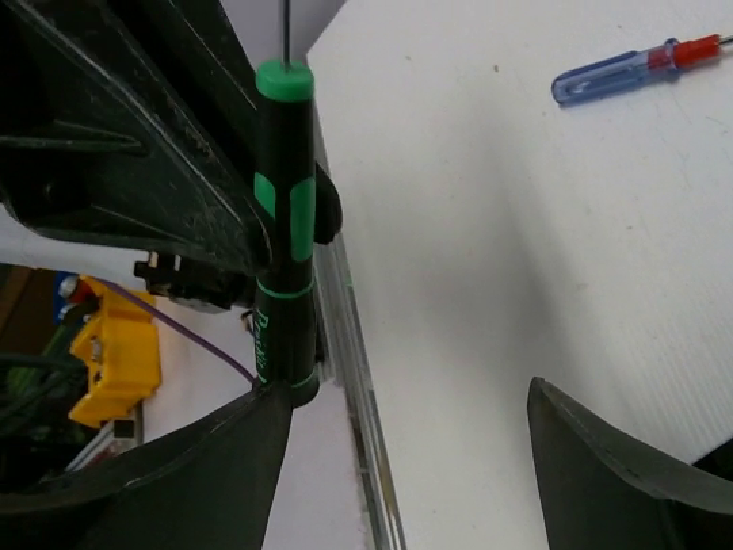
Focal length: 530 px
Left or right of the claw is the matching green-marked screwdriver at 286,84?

left

